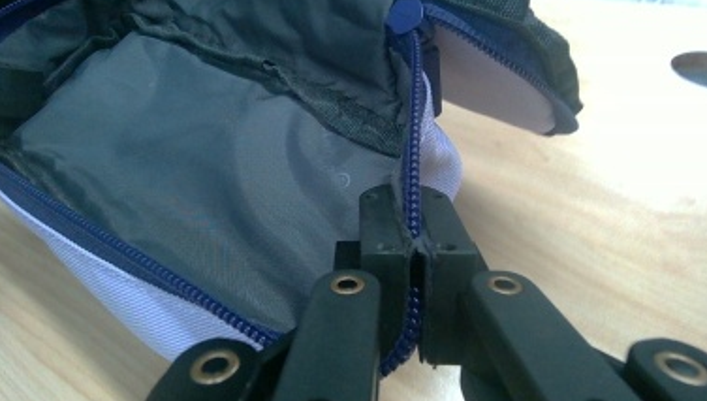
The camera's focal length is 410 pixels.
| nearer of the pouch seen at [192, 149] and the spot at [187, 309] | the spot at [187, 309] |
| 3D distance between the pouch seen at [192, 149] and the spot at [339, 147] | 6.1 centimeters |
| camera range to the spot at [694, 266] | 18.3 centimeters |
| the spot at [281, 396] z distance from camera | 5.0 centimeters |
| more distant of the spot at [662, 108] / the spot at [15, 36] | the spot at [662, 108] |
